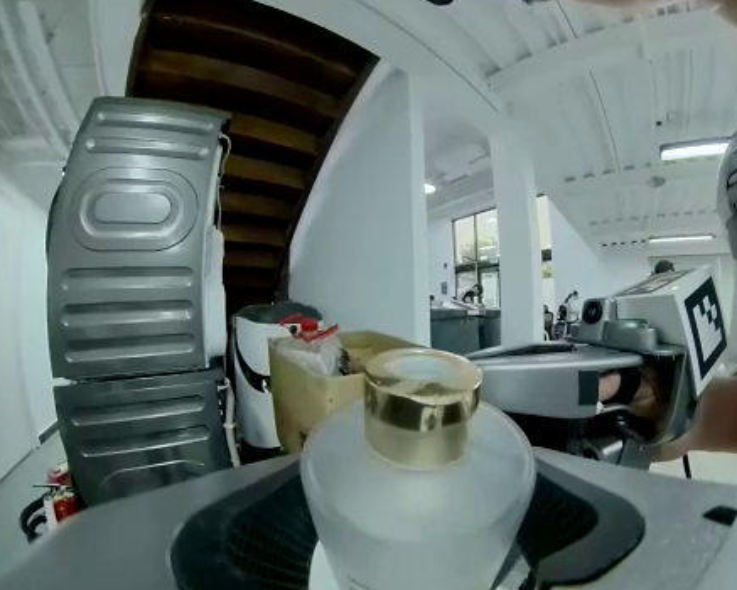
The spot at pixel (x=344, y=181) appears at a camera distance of 1.65 metres.
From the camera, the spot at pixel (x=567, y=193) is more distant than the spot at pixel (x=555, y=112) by 0.99 metres.
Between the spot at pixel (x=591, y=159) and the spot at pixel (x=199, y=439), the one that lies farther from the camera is the spot at pixel (x=591, y=159).
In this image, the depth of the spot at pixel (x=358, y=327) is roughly 1.44 metres.
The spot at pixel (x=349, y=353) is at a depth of 1.15 metres.
